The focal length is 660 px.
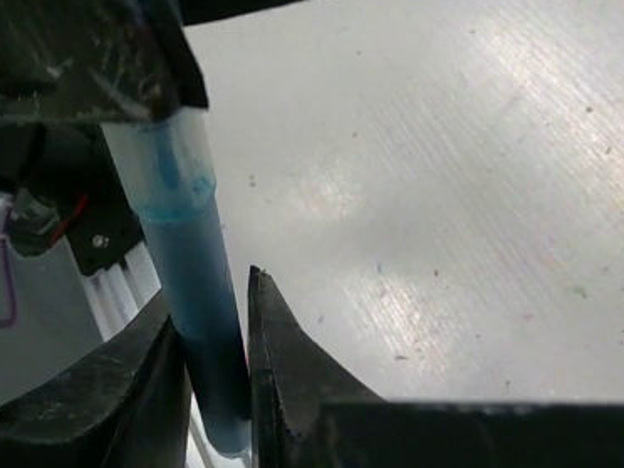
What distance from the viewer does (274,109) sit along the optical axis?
484mm

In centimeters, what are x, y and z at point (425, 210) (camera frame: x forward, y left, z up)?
(42.0, -7.0, 1.5)

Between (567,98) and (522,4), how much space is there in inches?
2.69

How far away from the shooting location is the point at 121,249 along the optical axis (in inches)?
20.30

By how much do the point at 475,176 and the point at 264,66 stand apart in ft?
0.604

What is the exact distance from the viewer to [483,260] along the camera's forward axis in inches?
15.70

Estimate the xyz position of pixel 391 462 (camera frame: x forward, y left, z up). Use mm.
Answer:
(34, -4, -11)

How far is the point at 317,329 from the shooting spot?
44.0 cm

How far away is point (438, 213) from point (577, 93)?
10.4 centimetres

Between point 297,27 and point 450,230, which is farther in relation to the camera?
point 297,27

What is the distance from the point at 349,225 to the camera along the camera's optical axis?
1.449 feet

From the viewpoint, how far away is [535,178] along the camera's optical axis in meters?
0.392

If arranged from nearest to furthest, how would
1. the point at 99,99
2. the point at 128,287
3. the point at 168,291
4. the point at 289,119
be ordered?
the point at 99,99 < the point at 168,291 < the point at 289,119 < the point at 128,287

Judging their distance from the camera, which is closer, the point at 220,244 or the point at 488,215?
the point at 220,244

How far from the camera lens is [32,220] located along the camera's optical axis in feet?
1.843

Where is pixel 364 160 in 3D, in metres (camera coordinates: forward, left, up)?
(0.444, -0.034, 0.049)

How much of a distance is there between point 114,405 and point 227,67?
462 millimetres

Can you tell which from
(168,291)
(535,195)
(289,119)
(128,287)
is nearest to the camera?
(168,291)

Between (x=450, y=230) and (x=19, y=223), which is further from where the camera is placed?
(x=19, y=223)

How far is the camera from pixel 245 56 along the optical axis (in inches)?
19.82

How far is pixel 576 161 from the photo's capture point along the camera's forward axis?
0.384 m

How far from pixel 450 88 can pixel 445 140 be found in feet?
0.112

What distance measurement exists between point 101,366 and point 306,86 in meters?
0.405
